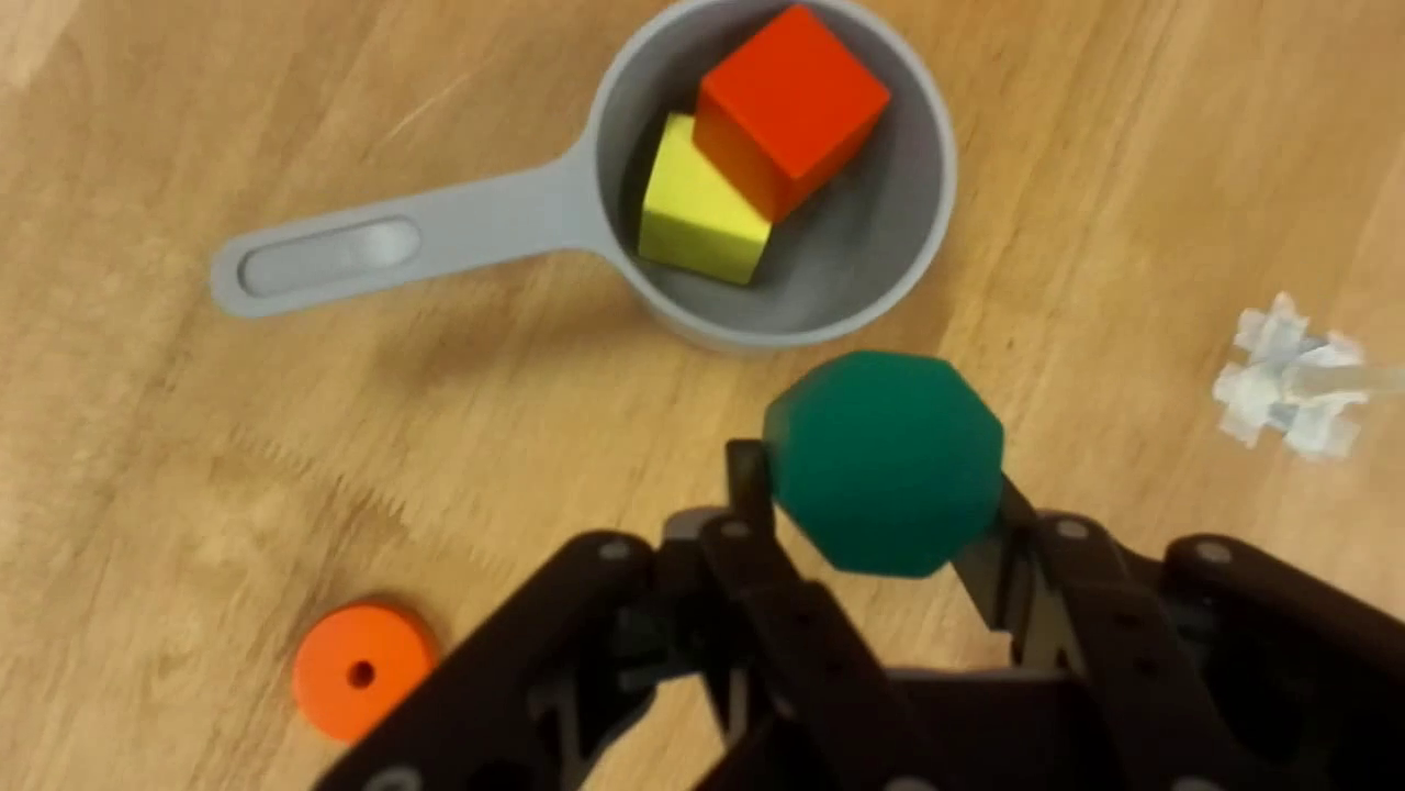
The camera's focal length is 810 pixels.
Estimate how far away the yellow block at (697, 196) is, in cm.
20.9
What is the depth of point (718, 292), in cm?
24.2
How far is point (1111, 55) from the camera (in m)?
0.26
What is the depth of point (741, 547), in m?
0.12
